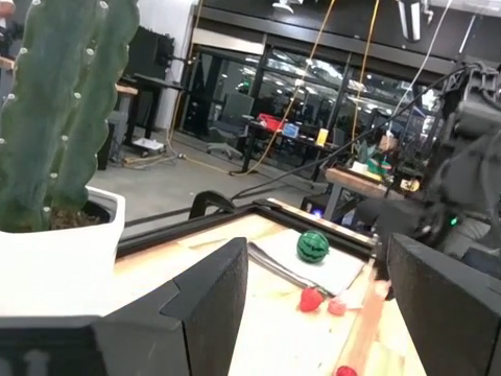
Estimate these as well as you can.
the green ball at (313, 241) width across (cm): 5.8
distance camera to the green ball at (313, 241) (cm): 62.9
